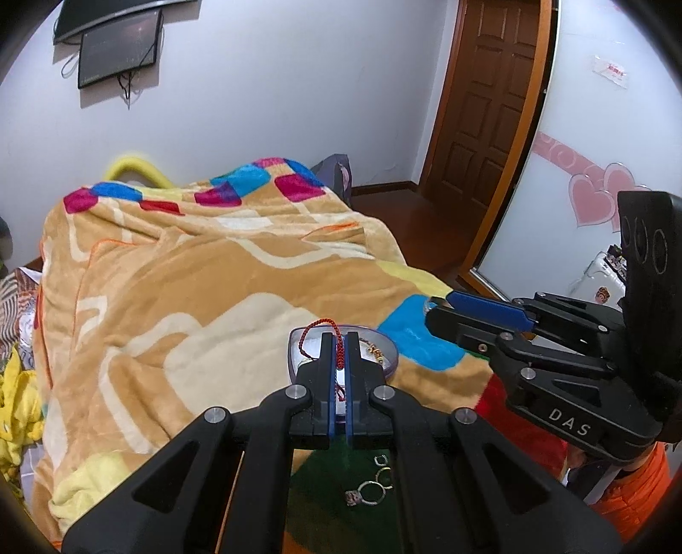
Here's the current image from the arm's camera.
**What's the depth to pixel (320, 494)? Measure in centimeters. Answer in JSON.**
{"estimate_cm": 14.4}

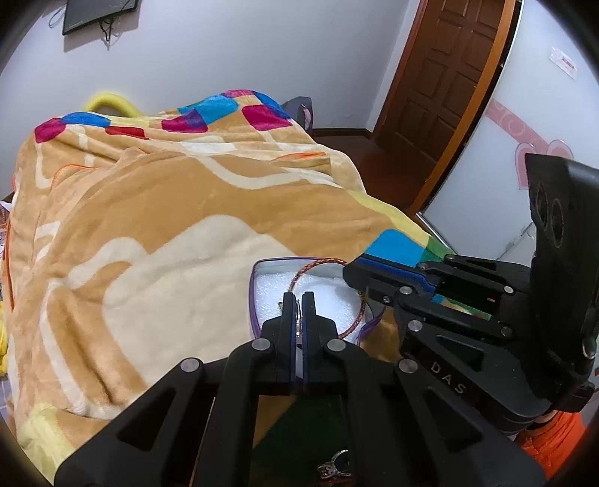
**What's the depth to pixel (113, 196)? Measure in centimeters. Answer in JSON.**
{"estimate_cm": 17.7}

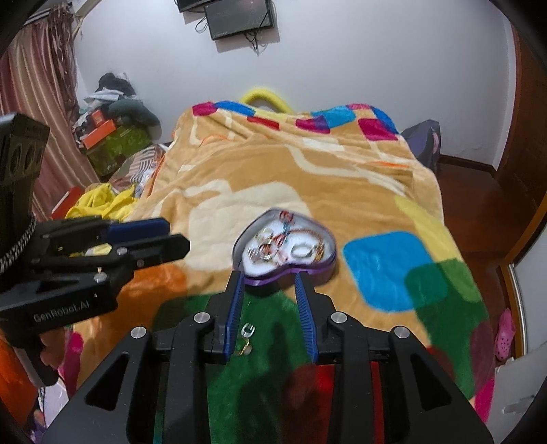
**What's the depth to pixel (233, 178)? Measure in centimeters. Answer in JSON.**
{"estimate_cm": 33.5}

